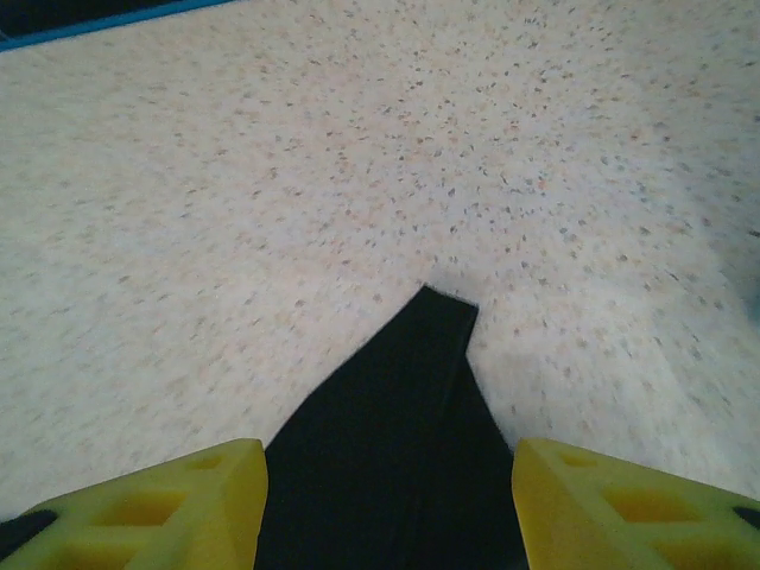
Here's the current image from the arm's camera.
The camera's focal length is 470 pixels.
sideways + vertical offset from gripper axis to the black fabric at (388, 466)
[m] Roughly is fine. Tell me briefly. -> Approximately 0.00 m to the right and 0.08 m down.
